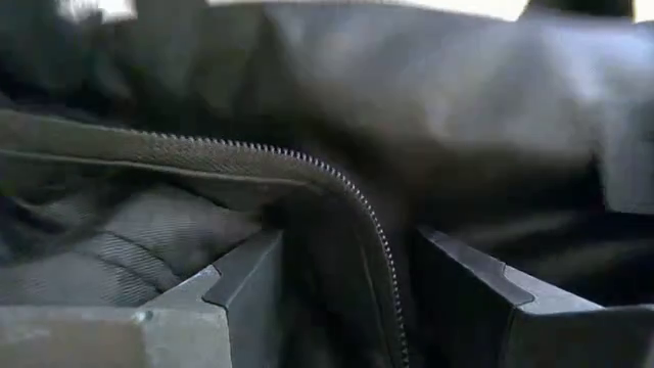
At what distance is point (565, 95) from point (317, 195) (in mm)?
83

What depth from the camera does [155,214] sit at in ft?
0.313

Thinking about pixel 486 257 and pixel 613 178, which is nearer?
pixel 486 257

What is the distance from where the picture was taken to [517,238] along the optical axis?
110 millimetres

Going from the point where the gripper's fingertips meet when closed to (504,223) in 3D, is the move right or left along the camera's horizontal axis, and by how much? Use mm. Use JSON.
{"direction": "right", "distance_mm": 48}

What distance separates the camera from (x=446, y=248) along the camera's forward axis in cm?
8.5

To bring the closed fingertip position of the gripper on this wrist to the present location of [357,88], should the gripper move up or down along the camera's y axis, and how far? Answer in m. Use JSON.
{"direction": "up", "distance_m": 0.049}

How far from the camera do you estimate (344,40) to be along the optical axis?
0.339 feet

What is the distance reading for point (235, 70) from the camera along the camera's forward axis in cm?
10.8

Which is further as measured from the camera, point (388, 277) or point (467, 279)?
point (388, 277)

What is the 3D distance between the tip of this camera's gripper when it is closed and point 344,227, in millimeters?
16

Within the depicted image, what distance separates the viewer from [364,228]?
93 mm

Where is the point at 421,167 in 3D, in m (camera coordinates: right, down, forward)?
(0.030, -0.006, 0.105)

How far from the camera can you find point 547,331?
0.052m

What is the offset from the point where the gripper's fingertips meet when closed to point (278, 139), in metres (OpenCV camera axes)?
(-0.027, -0.034, 0.002)

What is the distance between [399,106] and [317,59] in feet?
0.096

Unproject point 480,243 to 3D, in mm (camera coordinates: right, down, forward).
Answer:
(51, 19, 110)

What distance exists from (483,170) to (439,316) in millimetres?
47

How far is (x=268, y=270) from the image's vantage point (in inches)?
3.24

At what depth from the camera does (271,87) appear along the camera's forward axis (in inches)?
4.12

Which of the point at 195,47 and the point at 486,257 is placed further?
the point at 195,47

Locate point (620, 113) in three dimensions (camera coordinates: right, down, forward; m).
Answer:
(0.092, -0.022, 0.102)

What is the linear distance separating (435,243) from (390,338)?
0.112ft

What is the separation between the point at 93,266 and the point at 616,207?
0.518 ft

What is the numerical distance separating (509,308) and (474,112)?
63 millimetres
